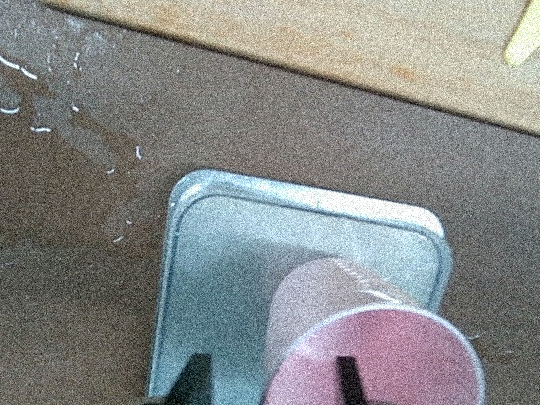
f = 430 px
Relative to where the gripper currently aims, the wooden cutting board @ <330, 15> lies 2 centimeters right and 16 centimeters up.
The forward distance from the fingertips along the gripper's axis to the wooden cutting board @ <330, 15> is 6 centimeters.
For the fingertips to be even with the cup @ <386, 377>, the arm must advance 4 centimeters.
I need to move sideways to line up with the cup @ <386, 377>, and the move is 5 centimeters right.
